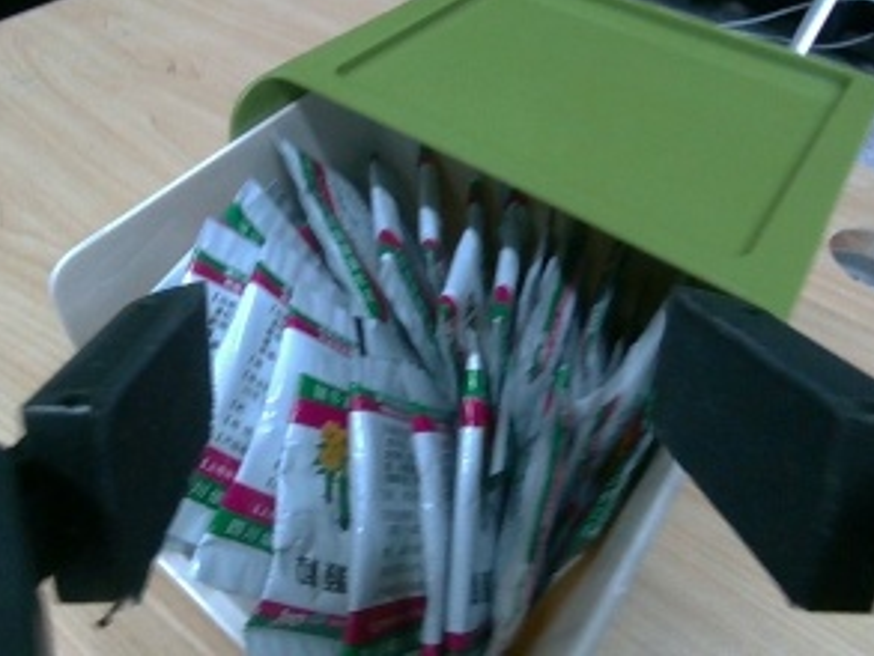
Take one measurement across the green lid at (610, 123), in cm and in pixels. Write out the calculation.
Actual size ~ 13.8 cm
Edge pixels: (346, 35), (833, 198)
Apparent size = sqrt((833 - 346)**2 + (198 - 35)**2) = 514 px
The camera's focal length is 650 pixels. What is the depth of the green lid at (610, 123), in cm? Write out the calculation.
Distance from the camera = focal length * actual size / apparent size = 650 * 13.8 / 514 = 17.5 cm
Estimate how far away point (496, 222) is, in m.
0.203
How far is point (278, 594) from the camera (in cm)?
15.4
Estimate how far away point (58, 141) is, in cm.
37.2
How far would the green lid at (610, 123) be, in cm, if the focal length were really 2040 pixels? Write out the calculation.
Distance from the camera = focal length * actual size / apparent size = 2040 * 13.8 / 514 = 54.8 cm
